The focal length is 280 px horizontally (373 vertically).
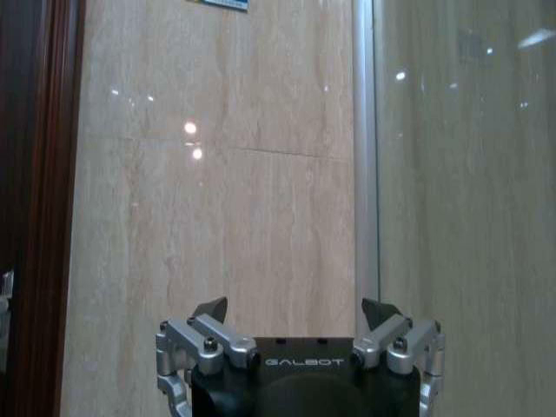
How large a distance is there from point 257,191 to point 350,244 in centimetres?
20.5

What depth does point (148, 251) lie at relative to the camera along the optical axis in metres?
0.478

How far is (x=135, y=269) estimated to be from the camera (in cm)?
47.2

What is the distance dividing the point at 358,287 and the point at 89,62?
579mm

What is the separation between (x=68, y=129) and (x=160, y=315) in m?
0.271

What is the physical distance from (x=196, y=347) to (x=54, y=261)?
430 mm

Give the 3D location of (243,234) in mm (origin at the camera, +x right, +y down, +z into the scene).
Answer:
(-68, 30, 521)

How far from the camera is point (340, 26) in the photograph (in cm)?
61.0

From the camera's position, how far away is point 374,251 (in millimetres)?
544

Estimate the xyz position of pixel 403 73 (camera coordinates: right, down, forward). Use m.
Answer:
(0.268, -0.228, 0.610)

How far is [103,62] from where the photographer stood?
0.487 meters

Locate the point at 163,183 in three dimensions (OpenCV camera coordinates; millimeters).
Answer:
(-206, -38, 494)

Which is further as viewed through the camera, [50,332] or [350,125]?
[350,125]

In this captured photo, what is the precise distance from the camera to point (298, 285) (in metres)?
0.537

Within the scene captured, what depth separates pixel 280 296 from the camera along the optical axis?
0.527 m

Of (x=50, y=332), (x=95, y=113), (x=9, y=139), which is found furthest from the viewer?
(x=9, y=139)

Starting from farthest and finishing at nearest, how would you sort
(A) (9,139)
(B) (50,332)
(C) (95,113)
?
(A) (9,139)
(C) (95,113)
(B) (50,332)

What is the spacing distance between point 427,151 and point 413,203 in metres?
0.091

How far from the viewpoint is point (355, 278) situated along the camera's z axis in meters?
0.565

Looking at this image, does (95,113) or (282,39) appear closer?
(95,113)

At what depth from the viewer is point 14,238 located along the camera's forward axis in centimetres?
50.8

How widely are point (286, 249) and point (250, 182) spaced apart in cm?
11.7

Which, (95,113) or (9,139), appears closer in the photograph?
(95,113)
